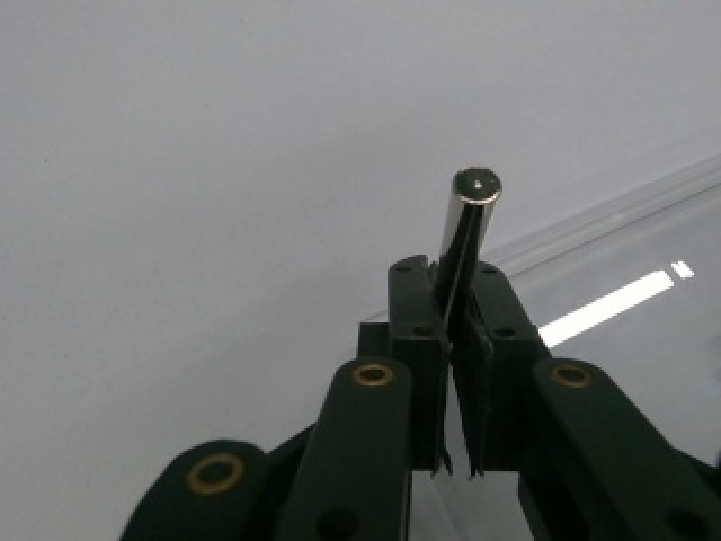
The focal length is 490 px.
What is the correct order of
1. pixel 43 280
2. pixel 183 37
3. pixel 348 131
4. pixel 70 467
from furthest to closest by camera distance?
pixel 183 37
pixel 348 131
pixel 43 280
pixel 70 467

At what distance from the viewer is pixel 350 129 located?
0.17 m

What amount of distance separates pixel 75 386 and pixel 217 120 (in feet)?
0.32

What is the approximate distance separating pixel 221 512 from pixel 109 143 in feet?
0.51

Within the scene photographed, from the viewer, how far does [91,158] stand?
6.63 inches

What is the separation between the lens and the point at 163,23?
0.20m

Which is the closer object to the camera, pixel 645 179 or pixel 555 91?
pixel 645 179

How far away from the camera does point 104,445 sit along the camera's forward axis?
0.12m

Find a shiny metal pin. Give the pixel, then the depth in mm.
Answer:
(469, 213), 74 mm

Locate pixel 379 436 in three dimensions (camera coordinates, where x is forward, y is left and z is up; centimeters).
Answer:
(6.1, -0.2, -2.1)

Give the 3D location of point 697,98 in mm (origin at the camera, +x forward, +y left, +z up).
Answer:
(165, -120, 61)

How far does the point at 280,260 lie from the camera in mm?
144

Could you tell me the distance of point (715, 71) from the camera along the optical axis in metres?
0.17

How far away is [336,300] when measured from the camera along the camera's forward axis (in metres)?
0.14

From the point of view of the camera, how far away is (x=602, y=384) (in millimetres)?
68

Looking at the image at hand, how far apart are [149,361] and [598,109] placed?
0.16m

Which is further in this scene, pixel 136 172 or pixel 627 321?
pixel 136 172
